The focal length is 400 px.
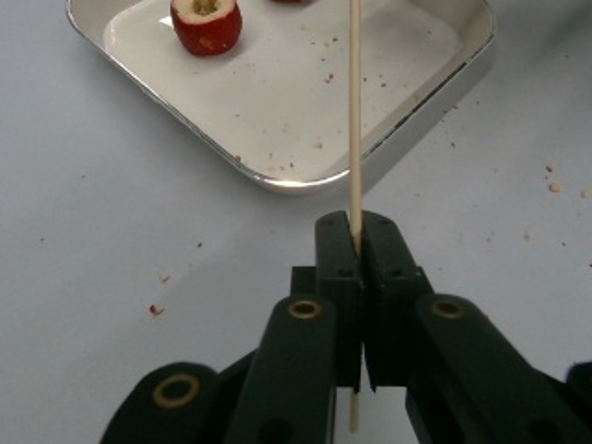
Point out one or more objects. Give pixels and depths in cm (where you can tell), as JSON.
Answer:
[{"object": "thin wooden skewer", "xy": [354, 91]}, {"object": "tray", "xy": [306, 91], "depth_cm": 17.4}]

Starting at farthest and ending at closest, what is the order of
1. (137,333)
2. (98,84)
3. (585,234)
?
(98,84) > (585,234) > (137,333)

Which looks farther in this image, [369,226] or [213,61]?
[213,61]

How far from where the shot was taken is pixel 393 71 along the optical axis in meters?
0.183

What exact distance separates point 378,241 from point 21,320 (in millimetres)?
116

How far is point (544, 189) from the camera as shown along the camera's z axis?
0.160m

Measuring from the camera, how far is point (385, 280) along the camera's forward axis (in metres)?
0.073

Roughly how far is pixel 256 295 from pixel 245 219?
0.029 metres

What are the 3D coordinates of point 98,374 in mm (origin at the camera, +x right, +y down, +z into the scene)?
(-59, 46, 122)

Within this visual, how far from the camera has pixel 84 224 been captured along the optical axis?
14.5 cm

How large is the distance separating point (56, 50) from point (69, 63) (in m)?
0.011

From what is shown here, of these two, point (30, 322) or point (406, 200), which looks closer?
point (30, 322)

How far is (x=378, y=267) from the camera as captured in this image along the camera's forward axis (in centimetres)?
7.6

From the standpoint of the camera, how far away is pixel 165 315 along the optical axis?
0.131 m

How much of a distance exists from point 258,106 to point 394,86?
0.062 metres

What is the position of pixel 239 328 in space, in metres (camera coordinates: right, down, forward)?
(-0.018, 0.034, 0.130)

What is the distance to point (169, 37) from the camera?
186 millimetres

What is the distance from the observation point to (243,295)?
0.135m
